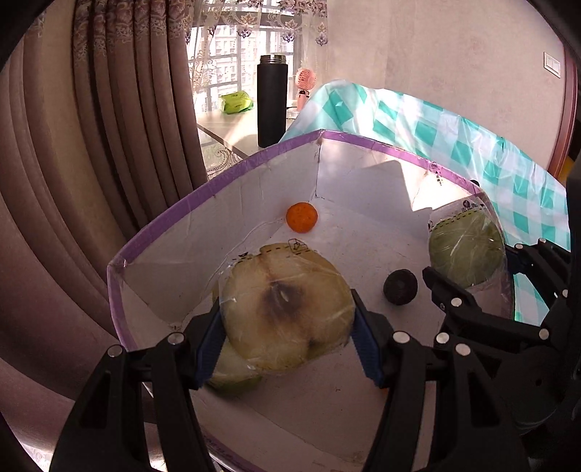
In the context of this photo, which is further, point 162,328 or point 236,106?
point 236,106

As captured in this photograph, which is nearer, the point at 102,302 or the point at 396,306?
the point at 396,306

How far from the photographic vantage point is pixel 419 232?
0.28 m

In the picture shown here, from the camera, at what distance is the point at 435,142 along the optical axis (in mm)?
439

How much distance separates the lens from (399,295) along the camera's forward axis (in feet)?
0.68

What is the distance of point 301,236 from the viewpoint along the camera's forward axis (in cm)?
29.7

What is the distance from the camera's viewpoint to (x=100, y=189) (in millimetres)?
489

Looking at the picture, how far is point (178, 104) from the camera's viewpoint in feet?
1.74

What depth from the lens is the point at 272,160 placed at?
241mm

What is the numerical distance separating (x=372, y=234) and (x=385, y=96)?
1.384ft

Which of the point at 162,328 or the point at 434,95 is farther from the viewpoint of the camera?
the point at 434,95

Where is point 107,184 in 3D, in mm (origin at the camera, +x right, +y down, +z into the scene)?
(-573, -170, 514)

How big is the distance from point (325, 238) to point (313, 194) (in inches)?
3.45

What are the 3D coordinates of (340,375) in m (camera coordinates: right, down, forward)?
(0.045, 0.124, 0.172)

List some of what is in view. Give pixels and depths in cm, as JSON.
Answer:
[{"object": "brown core", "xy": [287, 309], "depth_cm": 9.5}, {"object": "pink fan", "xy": [304, 82], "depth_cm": 66.9}, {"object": "green packet", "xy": [237, 104], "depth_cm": 76.4}, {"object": "dark round fruit", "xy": [400, 289], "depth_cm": 20.7}, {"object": "curtain", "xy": [109, 145], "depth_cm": 45.6}, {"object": "black flask", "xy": [272, 100], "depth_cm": 39.8}]

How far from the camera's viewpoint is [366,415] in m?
0.14

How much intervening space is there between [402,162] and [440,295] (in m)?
0.20

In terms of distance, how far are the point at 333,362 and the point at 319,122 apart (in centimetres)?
30.4
